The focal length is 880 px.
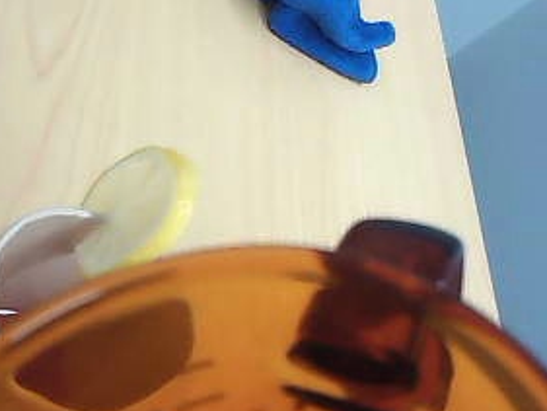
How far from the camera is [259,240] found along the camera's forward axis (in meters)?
0.504

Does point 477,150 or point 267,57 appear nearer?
point 267,57

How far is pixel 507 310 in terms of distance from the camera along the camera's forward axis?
6.699 ft

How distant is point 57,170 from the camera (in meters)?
0.426

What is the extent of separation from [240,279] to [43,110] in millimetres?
380

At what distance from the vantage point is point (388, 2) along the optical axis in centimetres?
77.8

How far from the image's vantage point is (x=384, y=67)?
717 mm

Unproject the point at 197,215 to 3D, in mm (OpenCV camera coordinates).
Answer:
(-40, 5, 479)

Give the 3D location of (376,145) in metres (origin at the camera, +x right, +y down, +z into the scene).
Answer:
(0.076, -0.044, 0.647)

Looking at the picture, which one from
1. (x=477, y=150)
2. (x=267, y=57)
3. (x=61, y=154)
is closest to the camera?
(x=61, y=154)

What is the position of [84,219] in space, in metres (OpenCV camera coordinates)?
(-0.061, 0.004, 0.298)

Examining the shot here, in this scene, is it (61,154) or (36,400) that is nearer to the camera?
(36,400)

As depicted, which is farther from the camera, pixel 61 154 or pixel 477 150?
pixel 477 150

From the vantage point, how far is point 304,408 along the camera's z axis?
86 mm

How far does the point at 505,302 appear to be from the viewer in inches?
80.90

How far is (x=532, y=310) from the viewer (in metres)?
1.987

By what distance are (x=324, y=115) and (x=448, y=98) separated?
0.206 metres

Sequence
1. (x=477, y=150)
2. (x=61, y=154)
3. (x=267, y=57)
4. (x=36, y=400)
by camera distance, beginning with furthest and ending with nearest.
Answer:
1. (x=477, y=150)
2. (x=267, y=57)
3. (x=61, y=154)
4. (x=36, y=400)

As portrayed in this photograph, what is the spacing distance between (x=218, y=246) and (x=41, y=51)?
13.2 cm

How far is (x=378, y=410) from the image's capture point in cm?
8.3

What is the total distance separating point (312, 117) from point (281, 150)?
54mm

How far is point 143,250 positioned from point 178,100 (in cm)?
24.0
